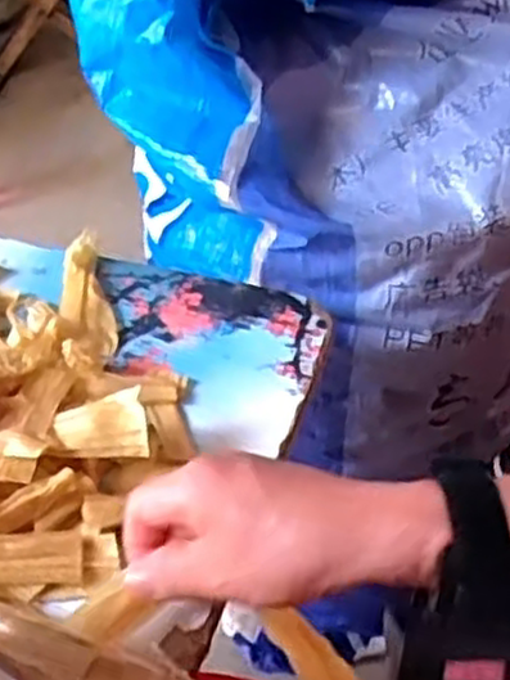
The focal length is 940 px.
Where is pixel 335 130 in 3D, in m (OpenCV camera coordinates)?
(0.058, -0.151, 0.673)

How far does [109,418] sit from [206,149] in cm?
23.0

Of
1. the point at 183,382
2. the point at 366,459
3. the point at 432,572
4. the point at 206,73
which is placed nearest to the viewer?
the point at 432,572

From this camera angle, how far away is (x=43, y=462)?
17.80 inches

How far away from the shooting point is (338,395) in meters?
0.713

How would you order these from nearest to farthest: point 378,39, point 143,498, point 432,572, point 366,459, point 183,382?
point 432,572 → point 143,498 → point 183,382 → point 378,39 → point 366,459

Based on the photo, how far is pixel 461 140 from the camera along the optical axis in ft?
2.102

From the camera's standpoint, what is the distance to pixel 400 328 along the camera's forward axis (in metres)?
0.654

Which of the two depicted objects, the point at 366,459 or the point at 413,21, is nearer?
the point at 413,21

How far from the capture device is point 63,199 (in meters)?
1.426

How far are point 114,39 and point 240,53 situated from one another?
0.288 feet

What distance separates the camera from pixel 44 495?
44.2 centimetres

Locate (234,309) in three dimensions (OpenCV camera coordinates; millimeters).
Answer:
(-13, -19, 579)

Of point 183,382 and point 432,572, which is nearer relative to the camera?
point 432,572

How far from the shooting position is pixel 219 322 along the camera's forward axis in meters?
0.570

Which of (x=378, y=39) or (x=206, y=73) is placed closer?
(x=206, y=73)

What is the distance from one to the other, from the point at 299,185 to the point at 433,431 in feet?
0.739

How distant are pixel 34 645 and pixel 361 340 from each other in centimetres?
34.7

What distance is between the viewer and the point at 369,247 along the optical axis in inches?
23.77

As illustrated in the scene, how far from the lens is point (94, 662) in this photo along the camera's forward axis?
38.7 centimetres

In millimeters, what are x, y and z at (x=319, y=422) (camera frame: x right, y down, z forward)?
(49, 63, 728)

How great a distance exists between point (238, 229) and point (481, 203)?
0.170 meters

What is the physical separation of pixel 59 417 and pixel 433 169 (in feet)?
1.030
